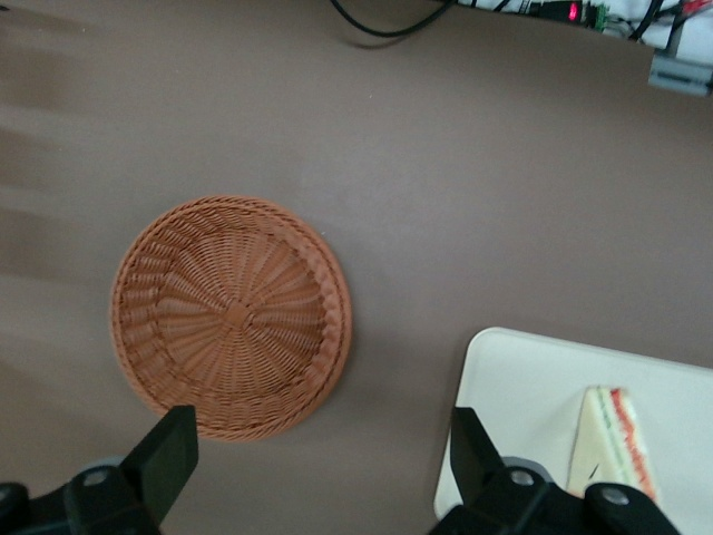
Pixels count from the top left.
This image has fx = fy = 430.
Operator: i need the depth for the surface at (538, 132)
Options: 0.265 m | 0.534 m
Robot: 0.534 m
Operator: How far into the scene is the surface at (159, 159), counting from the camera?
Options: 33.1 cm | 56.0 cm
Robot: 56.0 cm
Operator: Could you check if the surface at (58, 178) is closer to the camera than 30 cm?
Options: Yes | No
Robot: No
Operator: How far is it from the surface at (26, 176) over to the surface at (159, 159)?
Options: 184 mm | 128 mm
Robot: 184 mm
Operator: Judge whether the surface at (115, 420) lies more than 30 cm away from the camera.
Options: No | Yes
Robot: Yes
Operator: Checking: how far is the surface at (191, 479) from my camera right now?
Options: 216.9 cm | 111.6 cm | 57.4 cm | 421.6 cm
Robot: 57.4 cm
